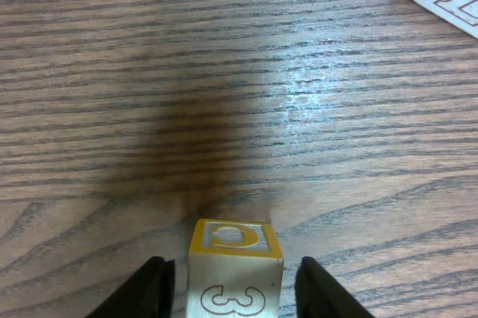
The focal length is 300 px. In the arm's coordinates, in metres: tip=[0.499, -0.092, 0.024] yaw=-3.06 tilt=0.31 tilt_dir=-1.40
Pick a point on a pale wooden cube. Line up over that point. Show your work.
Pale wooden cube: pixel (235, 253)
Spot straight below the gripper: (222, 274)
Gap right in the image ≈ 0.004 m
Gap up in the image ≈ 0.009 m
Image right, in the arm's axes = (cos(yaw), sin(yaw)) = (cos(-3.06), sin(-3.06)) = (-0.997, -0.082)
Image up, in the arm's axes = (-sin(yaw), cos(yaw)) = (0.082, -0.997)
Move = gap right × image right + gap up × image up = 0.004 × (-0.997, -0.082) + 0.009 × (0.082, -0.997) = (-0.003, -0.009) m
New position = tip + move = (0.499, -0.092) + (-0.003, -0.009) = (0.496, -0.101) m
Distance to move = √((-0.003)² + (-0.009)²) = 0.009 m
Lined up already (within 0.02 m)? 0.009 < 0.02, so yes
